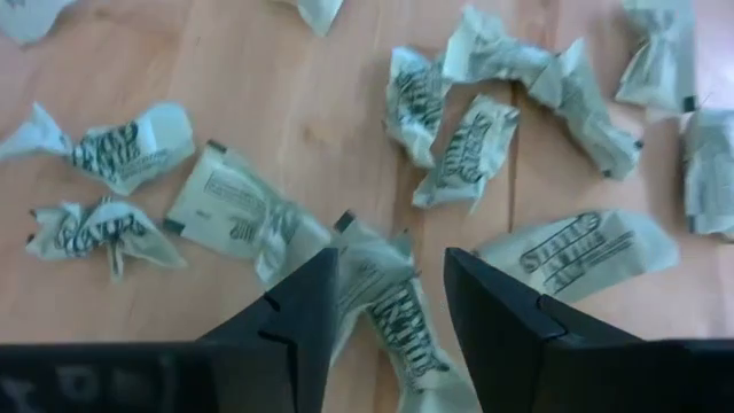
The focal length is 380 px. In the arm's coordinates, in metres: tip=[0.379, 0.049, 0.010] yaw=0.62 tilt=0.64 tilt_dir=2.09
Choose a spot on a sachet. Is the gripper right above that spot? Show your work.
Sachet: at (384, 286)
Spot straight below the gripper: (394, 271)
Error right in the image ≈ -0.003 m
Error up in the image ≈ -0.005 m
Image right, in the arm's axes = (cos(yaw), sin(yaw)) = (cos(0.62), sin(0.62)) = (0.814, 0.581)
Image up, in the arm's axes = (-sin(yaw), cos(yaw)) = (-0.581, 0.814)
Move = error right * image right + error up * image up = -0.003 * (0.814, 0.581) + (-0.005) * (-0.581, 0.814) = (0.000, -0.006) m
Goal = tip + move = (0.379, 0.049) + (0.000, -0.006) = (0.379, 0.043) m
Distance to move = sqrt(0.000^2 + (-0.006)^2) = 0.006 m
Lined up (within 0.02 m)? 0.006 < 0.02, so yes
